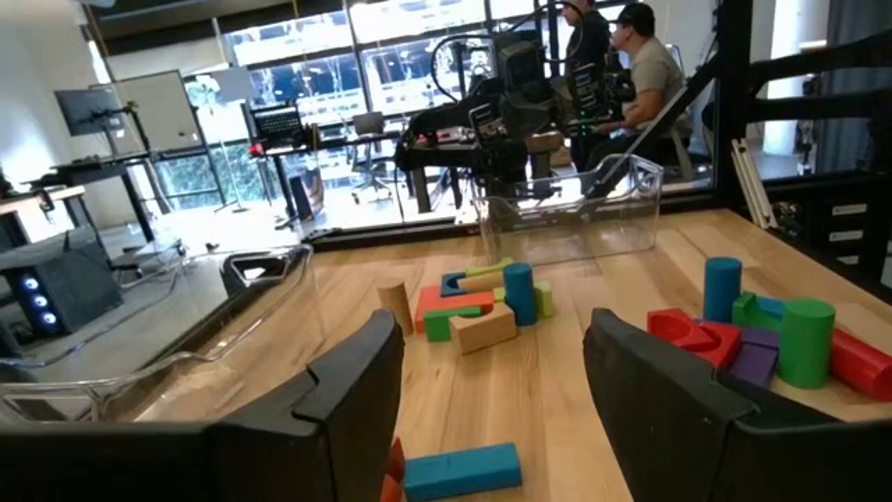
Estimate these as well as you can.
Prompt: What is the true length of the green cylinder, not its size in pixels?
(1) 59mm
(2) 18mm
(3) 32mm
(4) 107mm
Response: 1

